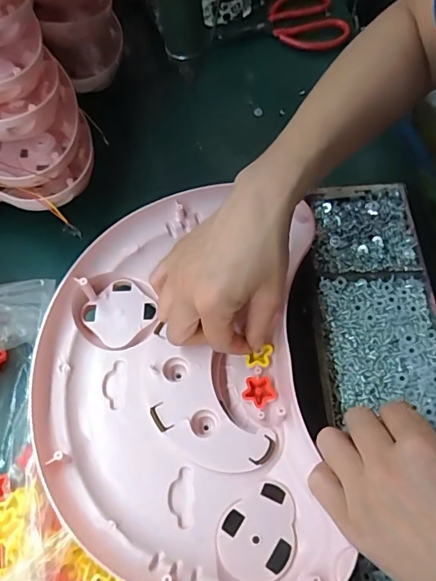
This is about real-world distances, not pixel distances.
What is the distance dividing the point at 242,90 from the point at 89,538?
0.529m

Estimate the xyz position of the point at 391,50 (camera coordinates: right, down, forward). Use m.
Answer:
(0.135, -0.187, 0.367)

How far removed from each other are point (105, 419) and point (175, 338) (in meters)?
0.084

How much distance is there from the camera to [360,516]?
26.8 centimetres

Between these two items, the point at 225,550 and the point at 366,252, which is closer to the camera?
the point at 225,550

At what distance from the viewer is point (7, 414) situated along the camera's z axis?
0.417m

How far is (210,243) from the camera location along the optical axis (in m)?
0.344

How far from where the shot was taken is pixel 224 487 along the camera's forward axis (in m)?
0.341

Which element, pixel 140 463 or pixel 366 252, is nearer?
pixel 140 463

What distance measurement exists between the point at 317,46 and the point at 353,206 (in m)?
0.302

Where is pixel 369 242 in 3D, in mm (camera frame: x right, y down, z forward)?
(142, -44, 437)

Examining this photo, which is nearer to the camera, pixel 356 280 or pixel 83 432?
pixel 83 432

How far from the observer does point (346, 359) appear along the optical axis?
387 mm

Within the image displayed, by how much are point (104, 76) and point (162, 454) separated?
0.437 m

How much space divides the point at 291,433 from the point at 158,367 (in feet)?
0.390

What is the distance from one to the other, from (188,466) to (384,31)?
0.377 m

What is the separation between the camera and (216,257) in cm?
33.7

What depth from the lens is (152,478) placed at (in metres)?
0.348

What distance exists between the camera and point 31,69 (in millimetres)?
402

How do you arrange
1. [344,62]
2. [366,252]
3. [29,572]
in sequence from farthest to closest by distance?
[366,252]
[344,62]
[29,572]

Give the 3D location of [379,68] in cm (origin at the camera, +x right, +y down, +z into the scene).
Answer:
(12.5, -17.2, 36.5)

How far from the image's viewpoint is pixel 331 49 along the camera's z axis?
2.092ft

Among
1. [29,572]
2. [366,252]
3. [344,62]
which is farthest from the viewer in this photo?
[366,252]
